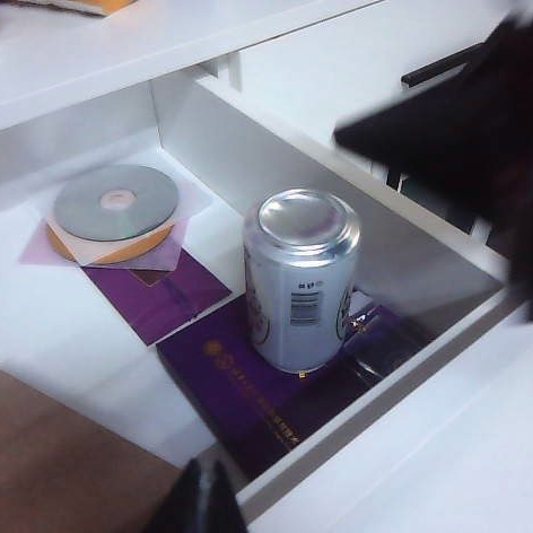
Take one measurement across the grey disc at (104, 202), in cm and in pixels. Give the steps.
Real span ≈ 11.9 cm
Endpoints: (55, 202), (177, 202)
Apparent span = 177 - 55 = 122 px
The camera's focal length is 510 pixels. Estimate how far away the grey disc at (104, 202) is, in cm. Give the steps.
Depth = focal length · real span / apparent span = 510 · 11.9 / 122 = 49.7 cm
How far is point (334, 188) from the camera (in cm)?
36.2
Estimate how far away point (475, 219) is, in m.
0.220
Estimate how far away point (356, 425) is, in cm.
21.2
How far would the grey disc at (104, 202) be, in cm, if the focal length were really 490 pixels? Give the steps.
Depth = focal length · real span / apparent span = 490 · 11.9 / 122 = 47.8 cm
